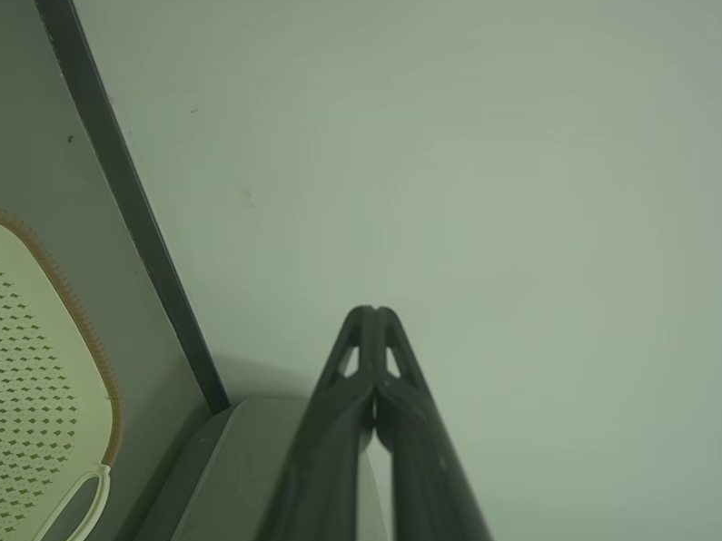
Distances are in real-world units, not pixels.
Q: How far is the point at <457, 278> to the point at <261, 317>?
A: Best guess: 32.6 centimeters.
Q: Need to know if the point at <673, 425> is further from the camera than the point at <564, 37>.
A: Yes
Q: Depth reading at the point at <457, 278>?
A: Looks like 64.6 centimeters.
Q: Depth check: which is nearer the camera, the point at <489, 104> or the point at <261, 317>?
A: Going with the point at <489, 104>.
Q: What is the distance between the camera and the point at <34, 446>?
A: Its depth is about 43.6 centimeters.
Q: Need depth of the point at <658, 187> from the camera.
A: The camera is 54.8 centimeters from the point at <658, 187>.
